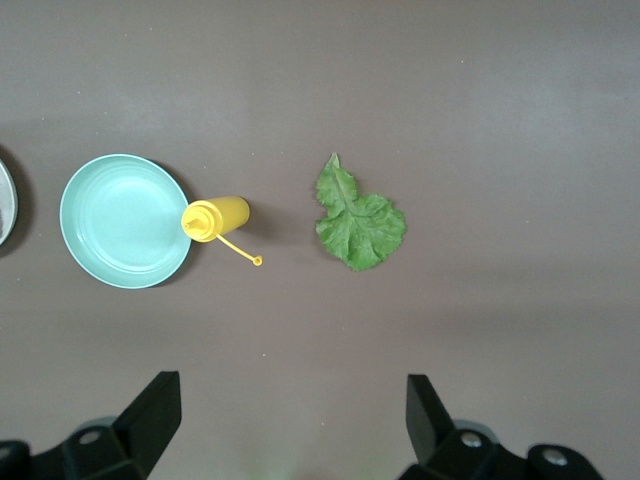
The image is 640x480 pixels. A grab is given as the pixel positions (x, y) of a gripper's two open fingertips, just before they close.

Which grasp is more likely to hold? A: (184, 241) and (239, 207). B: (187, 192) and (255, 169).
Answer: A

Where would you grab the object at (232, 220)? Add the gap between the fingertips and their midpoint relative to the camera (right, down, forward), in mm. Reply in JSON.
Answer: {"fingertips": [[204, 245], [219, 195]], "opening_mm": 63, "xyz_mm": [-129, -24, 452]}

